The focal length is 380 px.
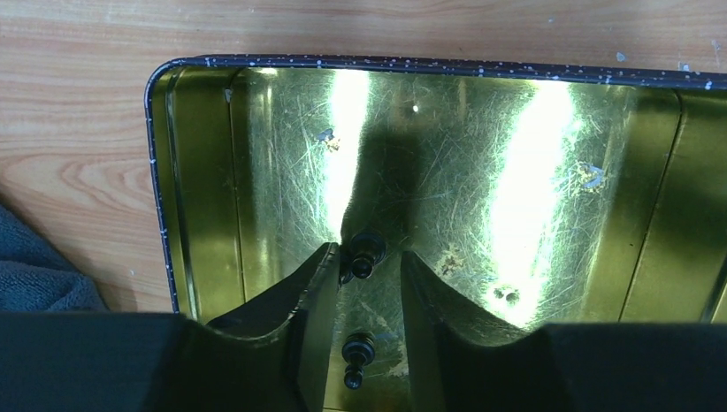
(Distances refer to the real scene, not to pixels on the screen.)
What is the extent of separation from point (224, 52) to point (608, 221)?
165mm

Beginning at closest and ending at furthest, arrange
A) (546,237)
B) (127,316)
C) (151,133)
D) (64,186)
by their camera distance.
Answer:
(127,316) → (151,133) → (546,237) → (64,186)

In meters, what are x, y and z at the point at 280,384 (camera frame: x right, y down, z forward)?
(-0.013, 0.029, 0.061)

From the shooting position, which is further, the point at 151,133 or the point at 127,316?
the point at 151,133

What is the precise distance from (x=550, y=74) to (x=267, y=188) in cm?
11.5

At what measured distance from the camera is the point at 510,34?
136 mm

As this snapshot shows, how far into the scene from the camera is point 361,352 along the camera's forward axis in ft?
0.572

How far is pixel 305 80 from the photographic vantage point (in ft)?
0.479

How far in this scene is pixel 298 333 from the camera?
7.4 cm

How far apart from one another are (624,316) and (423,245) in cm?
9.0

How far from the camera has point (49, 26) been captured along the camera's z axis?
0.157 m

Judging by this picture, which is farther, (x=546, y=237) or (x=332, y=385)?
(x=332, y=385)

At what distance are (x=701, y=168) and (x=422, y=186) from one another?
9.2 centimetres

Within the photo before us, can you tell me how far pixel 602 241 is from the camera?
0.493 feet

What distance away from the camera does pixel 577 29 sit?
5.21 inches

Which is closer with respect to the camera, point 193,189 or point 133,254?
point 193,189

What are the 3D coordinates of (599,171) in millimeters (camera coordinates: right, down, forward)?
(89, -13, 142)

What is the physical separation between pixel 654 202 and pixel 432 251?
0.282 feet

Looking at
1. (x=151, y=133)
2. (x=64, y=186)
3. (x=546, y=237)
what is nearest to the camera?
(x=151, y=133)

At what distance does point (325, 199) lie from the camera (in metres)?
0.160

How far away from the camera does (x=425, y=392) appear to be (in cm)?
8.2

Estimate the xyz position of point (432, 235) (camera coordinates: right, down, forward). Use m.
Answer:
(0.029, 0.012, 0.159)

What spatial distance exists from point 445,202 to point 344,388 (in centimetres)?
11.0
